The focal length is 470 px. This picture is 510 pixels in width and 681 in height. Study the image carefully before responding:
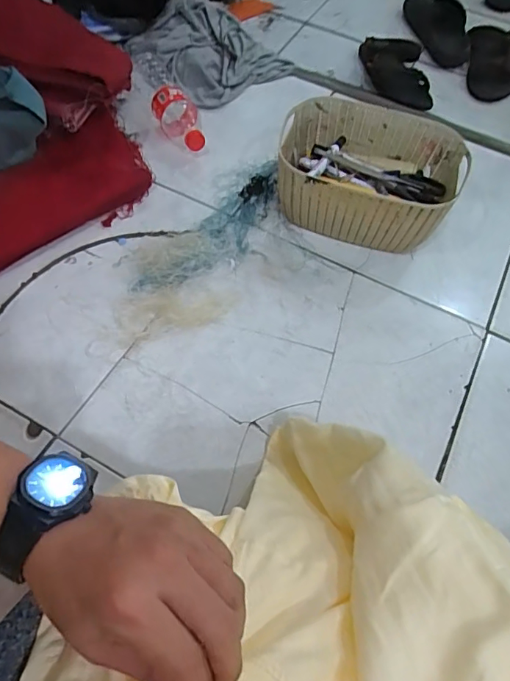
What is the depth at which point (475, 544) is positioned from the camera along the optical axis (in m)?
0.331

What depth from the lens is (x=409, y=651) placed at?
0.939ft

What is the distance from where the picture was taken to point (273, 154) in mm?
776

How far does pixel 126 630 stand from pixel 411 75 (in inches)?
45.03

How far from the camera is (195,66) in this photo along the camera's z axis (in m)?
0.867

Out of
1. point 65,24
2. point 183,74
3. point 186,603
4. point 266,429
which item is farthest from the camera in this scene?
point 183,74

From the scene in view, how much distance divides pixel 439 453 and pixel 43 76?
67.4cm

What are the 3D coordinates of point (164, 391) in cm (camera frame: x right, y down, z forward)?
(-11.0, 6.2, 56.9)

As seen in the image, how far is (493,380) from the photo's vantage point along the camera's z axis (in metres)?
0.601

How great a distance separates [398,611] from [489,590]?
61 mm

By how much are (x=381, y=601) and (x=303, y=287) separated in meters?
0.431

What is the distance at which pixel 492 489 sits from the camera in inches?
21.09

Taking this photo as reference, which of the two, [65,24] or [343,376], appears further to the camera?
[65,24]

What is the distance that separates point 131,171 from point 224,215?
0.504 ft

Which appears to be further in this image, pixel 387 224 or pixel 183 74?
pixel 183 74

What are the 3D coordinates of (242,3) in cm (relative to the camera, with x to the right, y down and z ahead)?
(-3.2, -83.6, 116.5)

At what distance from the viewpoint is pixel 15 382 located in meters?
0.558

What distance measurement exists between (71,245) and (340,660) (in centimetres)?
59.2

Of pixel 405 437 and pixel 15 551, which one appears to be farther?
pixel 405 437

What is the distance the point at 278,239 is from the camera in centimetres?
69.9

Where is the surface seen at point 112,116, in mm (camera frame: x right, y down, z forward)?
(-214, -335, 703)

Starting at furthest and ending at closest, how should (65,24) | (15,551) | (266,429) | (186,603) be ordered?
1. (65,24)
2. (266,429)
3. (15,551)
4. (186,603)

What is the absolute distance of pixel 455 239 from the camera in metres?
0.718
